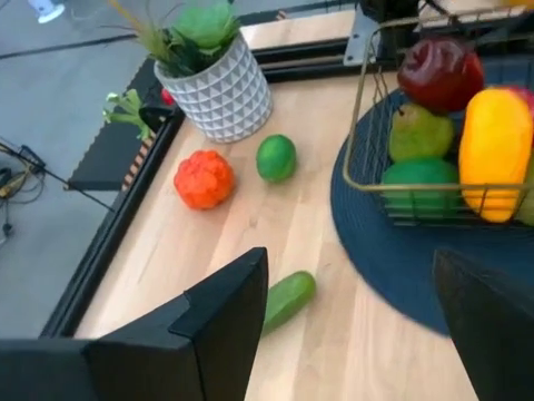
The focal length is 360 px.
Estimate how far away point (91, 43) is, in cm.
294.5
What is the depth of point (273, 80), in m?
0.597
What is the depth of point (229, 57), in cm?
46.0
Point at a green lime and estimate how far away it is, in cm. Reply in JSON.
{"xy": [277, 150], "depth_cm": 45.4}
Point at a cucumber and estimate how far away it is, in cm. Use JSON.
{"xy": [293, 291], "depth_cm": 35.9}
